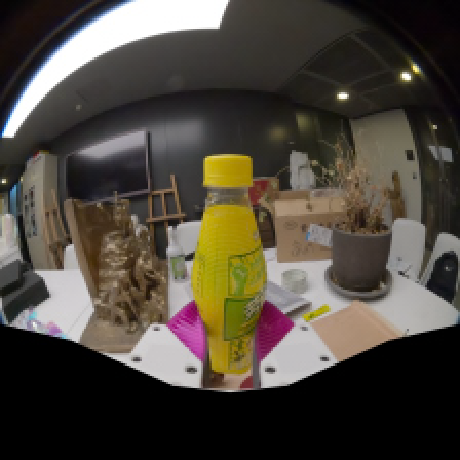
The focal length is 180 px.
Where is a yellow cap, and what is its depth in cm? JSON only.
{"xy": [218, 169], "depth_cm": 9.6}
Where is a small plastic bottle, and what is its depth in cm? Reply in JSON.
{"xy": [175, 253], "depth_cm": 66.5}
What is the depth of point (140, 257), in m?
0.500
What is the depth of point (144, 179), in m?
2.067
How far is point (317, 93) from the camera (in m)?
2.102
